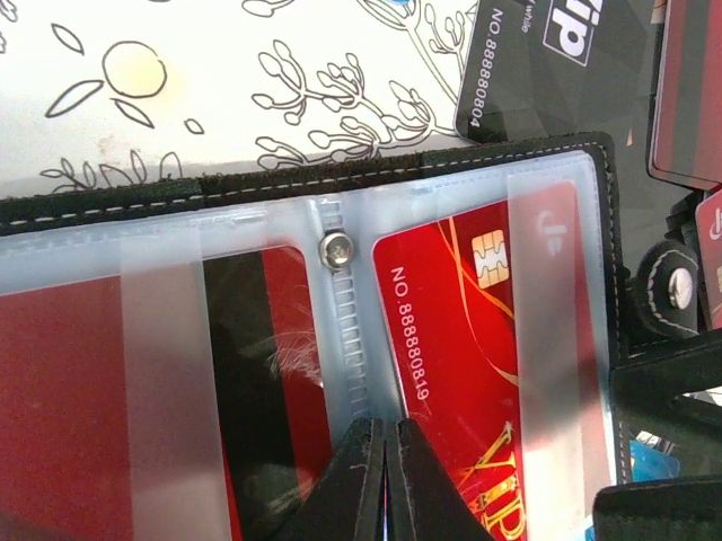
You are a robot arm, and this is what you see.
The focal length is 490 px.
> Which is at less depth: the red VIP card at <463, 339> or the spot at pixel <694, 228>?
the red VIP card at <463, 339>
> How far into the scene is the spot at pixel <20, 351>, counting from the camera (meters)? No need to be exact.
approximately 0.06 meters
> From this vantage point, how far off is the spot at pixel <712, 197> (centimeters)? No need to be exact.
approximately 14 centimeters
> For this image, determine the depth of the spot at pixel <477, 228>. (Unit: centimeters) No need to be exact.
approximately 10 centimeters
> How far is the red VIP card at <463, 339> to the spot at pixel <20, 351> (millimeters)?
approximately 73 millimeters
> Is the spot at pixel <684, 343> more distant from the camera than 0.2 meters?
no
